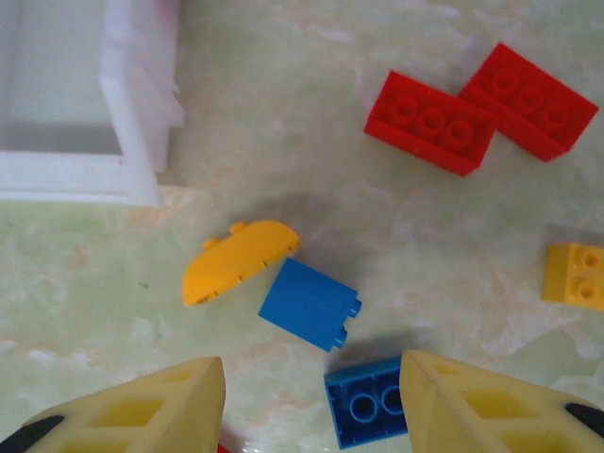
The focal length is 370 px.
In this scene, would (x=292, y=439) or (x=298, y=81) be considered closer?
(x=292, y=439)

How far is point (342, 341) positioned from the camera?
17.6 cm

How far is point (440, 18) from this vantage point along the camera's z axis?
0.23 m

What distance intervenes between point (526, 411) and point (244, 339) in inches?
6.31

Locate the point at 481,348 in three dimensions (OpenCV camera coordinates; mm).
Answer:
(98, 67, 201)

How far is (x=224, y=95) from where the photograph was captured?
0.22m

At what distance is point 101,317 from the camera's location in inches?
8.17

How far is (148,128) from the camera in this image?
0.589 ft

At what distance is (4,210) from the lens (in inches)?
8.53

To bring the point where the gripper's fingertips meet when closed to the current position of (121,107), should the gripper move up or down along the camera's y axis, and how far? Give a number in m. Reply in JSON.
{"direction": "up", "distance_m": 0.086}

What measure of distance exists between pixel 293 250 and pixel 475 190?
0.364ft

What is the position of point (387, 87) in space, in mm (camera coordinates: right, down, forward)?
(45, -76, 199)

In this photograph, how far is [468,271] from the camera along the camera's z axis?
20.7cm

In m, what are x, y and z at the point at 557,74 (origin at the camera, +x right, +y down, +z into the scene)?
(0.154, -0.093, 0.221)

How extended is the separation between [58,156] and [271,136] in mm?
110

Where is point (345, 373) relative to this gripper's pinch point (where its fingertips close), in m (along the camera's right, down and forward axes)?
(0.020, 0.039, 0.096)

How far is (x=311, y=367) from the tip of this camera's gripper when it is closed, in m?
0.12

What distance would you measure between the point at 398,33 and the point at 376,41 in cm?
1.5

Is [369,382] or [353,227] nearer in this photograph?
[369,382]

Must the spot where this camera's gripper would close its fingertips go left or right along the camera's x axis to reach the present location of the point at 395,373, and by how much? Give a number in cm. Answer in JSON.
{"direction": "right", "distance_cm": 4.4}

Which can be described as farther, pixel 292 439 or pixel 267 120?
pixel 267 120

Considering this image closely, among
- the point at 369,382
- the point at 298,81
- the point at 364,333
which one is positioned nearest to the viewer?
the point at 369,382

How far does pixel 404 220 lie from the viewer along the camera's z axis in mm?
212

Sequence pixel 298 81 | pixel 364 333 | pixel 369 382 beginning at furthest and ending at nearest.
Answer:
pixel 298 81, pixel 364 333, pixel 369 382

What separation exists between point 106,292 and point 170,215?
0.186 ft

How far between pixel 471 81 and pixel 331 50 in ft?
0.28

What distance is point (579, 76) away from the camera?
0.22 m
